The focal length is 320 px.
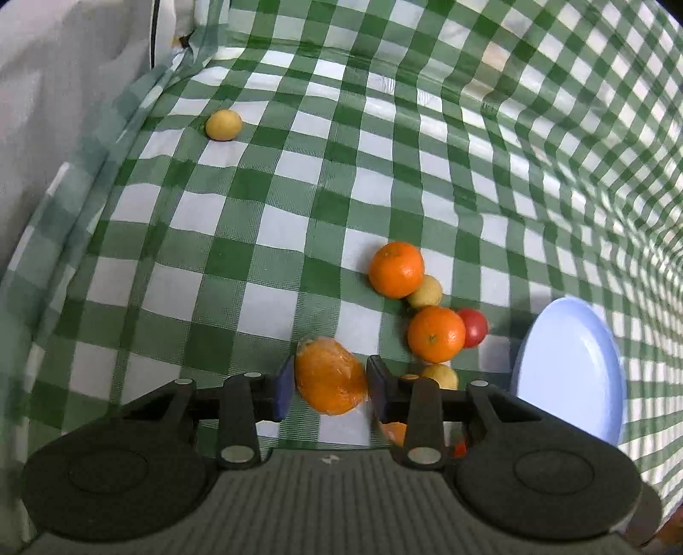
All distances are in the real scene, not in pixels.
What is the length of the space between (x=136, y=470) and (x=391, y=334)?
0.18m

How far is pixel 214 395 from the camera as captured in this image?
0.09 meters

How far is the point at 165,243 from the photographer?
0.595ft

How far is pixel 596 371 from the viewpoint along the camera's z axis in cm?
23.9

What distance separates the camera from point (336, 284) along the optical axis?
20.6 cm

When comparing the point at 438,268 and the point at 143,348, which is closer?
the point at 143,348

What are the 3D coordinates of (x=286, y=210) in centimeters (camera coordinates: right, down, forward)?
(-3.3, -5.1, 21.3)

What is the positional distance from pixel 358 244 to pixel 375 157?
90 mm

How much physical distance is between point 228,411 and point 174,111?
26.4 cm

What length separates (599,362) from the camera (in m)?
0.24

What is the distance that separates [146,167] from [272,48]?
22.1 centimetres

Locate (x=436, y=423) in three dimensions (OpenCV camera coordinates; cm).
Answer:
(2.5, 3.5, 7.1)

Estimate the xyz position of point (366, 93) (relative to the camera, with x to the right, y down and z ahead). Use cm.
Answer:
(3.5, -20.3, 29.3)

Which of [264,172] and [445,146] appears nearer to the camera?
[264,172]

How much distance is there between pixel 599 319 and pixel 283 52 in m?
0.45

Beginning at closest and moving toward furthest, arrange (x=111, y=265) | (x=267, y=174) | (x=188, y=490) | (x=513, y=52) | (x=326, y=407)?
(x=188, y=490), (x=326, y=407), (x=111, y=265), (x=267, y=174), (x=513, y=52)

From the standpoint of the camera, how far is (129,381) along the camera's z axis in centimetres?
14.6

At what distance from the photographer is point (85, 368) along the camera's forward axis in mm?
140

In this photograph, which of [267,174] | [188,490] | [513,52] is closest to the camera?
[188,490]

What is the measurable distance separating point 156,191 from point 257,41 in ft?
0.78

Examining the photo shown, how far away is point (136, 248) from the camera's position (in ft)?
0.57

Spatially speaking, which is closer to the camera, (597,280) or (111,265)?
(111,265)

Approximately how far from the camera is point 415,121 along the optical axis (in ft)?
0.95
